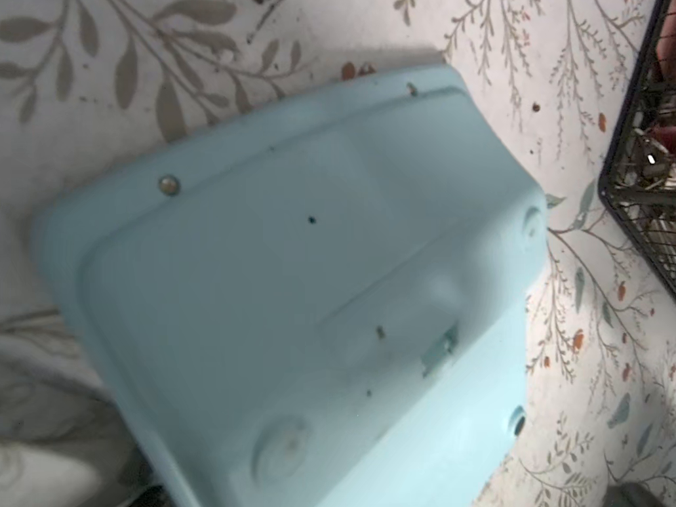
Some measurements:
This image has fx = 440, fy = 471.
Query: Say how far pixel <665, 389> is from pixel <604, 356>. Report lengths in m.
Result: Just about 0.124 meters.
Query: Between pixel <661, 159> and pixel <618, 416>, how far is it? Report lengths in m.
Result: Roughly 0.155 meters in a straight line.
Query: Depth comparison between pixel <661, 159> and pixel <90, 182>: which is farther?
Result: That would be pixel <661, 159>.
